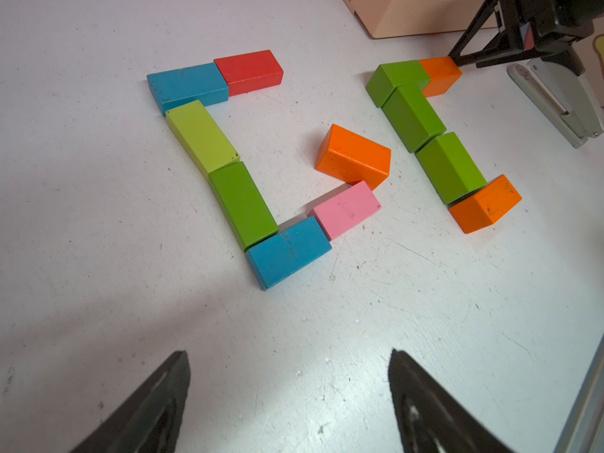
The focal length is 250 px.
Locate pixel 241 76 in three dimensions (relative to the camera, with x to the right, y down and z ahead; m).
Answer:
(-0.056, -0.129, 0.227)

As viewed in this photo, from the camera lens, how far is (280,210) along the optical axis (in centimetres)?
21.1

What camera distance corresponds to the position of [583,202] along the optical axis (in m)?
0.36

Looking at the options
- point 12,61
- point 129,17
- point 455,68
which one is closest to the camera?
point 12,61

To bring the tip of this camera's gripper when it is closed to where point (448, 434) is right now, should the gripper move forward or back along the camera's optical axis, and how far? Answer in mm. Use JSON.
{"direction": "back", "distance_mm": 31}

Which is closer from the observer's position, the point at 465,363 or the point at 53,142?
the point at 53,142

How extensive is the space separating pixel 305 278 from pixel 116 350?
128mm

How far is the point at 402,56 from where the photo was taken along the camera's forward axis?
34.7 cm

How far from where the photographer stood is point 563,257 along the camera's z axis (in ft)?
1.00

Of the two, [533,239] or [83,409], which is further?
[533,239]

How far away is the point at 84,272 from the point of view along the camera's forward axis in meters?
0.15

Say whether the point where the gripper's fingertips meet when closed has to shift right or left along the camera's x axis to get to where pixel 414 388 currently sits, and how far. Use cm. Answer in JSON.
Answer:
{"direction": "right", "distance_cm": 4.0}

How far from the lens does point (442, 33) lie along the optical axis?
40.2 cm

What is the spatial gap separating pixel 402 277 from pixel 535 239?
191 millimetres

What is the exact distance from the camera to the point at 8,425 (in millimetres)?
120

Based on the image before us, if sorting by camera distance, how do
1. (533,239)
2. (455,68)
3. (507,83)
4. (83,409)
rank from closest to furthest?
1. (83,409)
2. (533,239)
3. (455,68)
4. (507,83)

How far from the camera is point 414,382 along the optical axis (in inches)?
3.17

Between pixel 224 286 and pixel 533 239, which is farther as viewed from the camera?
pixel 533 239

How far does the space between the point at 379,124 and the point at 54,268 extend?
30.4 centimetres

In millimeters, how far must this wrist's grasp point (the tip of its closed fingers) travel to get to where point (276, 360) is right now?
85

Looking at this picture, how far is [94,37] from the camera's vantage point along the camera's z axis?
210 mm

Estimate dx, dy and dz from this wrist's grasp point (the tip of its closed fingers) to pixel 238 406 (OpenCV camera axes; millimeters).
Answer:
(-34, 55, 60)

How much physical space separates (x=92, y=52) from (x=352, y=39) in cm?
28.5

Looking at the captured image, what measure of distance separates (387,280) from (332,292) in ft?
0.17

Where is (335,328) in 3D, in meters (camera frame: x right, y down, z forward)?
(0.025, 0.071, 0.192)

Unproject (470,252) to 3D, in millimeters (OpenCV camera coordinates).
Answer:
(165, 24, 262)

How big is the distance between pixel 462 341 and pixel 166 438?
0.758 ft
